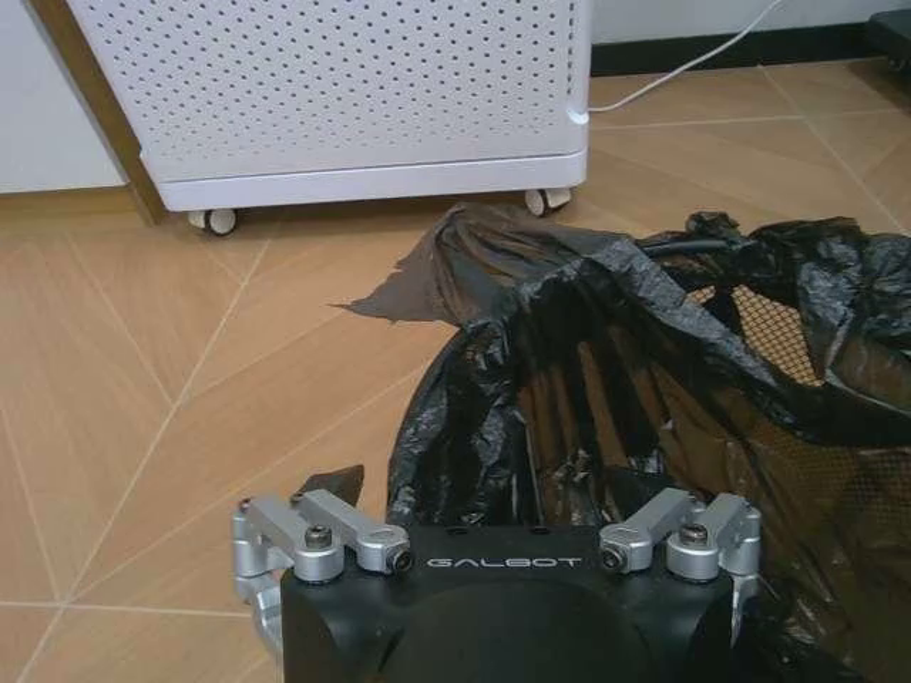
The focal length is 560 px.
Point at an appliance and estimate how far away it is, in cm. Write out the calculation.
Position in the image: (342, 84)
Edges: (121, 106), (587, 106)
Size in pixels = 587 − 121 = 466 px
Physical size ≈ 55.3 cm
Distance = focal length × physical size ÷ size in pixels = 560 × 55.3 ÷ 466 = 66.5 cm
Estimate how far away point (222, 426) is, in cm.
53.7
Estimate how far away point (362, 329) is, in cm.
61.4
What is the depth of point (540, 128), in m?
0.64
